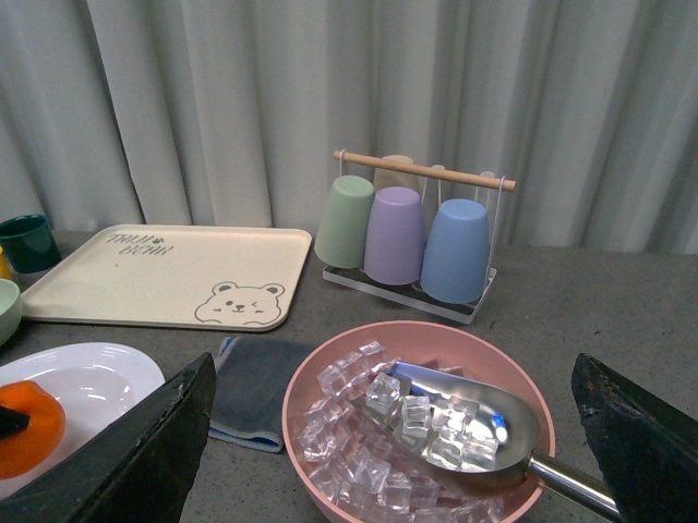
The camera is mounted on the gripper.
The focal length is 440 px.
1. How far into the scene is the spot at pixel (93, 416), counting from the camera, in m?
0.437 m.
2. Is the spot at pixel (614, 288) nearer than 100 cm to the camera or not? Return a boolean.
True
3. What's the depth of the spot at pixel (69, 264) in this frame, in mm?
691 mm.
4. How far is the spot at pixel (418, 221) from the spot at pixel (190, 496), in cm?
36.6 cm.
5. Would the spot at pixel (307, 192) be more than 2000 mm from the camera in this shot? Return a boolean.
False
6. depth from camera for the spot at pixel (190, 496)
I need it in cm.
36.9 cm.
